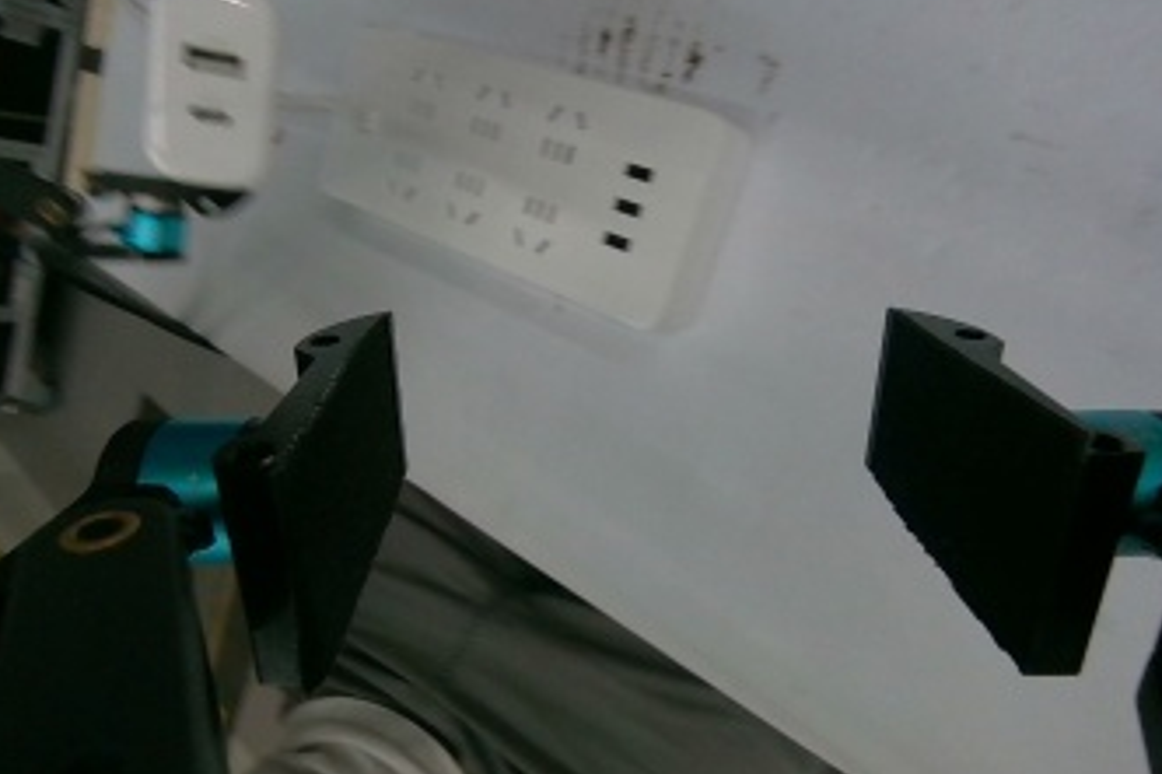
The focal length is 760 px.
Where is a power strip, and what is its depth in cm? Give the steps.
Location: (565, 176)
Opposite edges: (500, 266), (564, 73)
Size in the image = sqrt((564 - 500)^2 + (266 - 73)^2) = 203 px
Real size ≈ 8.5 cm
Distance = focal length * real size / size in the image = 760 * 8.5 / 203 = 31.8 cm
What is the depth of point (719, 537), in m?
0.315
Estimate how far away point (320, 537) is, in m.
0.081
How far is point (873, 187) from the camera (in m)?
0.277
